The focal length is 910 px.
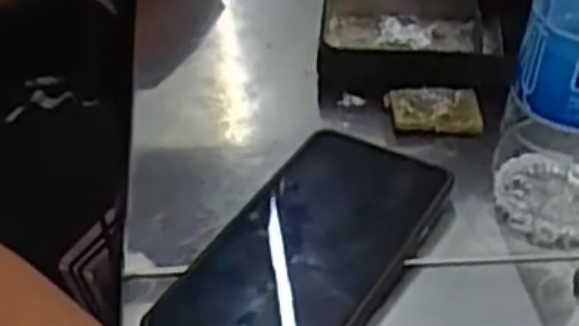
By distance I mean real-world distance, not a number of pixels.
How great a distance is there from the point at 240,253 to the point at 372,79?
0.536ft

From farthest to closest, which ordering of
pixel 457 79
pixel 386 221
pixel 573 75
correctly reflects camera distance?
pixel 457 79
pixel 386 221
pixel 573 75

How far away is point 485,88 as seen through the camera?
0.520 metres

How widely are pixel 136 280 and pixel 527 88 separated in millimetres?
195

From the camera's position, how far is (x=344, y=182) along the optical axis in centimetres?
45.3

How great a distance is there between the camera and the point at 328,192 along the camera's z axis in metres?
0.447

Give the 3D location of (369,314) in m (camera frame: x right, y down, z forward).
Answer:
(0.034, 0.065, 0.388)

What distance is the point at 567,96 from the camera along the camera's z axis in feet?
1.298

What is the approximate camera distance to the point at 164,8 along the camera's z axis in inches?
27.78

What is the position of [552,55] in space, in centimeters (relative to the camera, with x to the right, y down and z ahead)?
(11.2, -4.5, 39.6)

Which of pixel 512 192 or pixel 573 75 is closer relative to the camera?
pixel 573 75

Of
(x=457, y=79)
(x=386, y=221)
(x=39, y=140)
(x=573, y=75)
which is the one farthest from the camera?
(x=39, y=140)

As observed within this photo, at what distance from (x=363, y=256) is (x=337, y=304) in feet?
0.117

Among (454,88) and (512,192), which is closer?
(512,192)

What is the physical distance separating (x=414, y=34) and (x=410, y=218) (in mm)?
168

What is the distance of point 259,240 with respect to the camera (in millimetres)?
412

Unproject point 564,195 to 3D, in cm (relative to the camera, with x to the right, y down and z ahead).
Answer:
(13.6, 1.6, 45.8)

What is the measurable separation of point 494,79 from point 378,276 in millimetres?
169

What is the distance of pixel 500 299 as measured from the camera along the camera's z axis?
40.9 cm

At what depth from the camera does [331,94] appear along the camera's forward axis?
0.540 m

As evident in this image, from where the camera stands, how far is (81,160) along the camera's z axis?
0.740 meters

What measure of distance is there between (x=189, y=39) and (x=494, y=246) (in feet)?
1.168
